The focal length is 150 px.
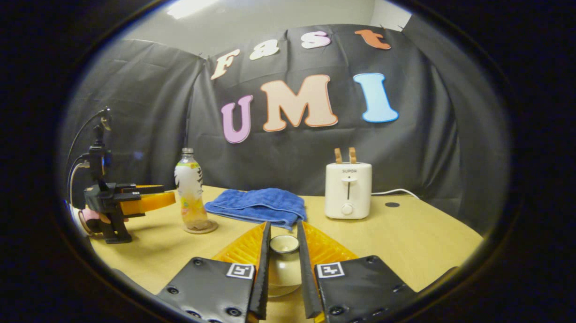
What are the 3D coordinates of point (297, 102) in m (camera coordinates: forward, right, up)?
(0.743, 0.050, 0.357)

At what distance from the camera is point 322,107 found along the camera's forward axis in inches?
28.00

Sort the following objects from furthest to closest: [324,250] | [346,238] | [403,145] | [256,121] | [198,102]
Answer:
[198,102]
[256,121]
[403,145]
[346,238]
[324,250]

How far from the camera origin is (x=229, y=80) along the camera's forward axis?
920mm

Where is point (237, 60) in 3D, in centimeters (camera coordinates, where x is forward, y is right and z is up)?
(90.3, -39.6, 92.0)

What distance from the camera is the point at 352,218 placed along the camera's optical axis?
1.279 feet

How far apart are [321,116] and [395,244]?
68.2cm

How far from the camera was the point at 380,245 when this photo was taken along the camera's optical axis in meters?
0.233

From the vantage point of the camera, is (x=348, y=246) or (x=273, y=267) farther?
(x=348, y=246)

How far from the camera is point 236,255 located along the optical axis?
0.078 metres

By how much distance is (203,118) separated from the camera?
0.974 m

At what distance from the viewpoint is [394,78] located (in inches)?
21.55

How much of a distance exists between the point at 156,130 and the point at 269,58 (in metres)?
0.974

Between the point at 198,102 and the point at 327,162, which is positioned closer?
the point at 327,162

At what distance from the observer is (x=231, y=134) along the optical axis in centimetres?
91.5

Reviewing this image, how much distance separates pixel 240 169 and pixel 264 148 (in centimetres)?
22.1

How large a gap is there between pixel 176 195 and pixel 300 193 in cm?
65.7

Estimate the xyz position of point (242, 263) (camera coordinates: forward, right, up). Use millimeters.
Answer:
(69, -27, -71)

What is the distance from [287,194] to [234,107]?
743 mm

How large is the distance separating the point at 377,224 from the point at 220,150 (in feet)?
3.267

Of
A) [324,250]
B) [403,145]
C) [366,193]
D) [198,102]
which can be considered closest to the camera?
[324,250]

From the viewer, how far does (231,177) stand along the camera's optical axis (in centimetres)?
92.4

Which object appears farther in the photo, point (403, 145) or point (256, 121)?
point (256, 121)
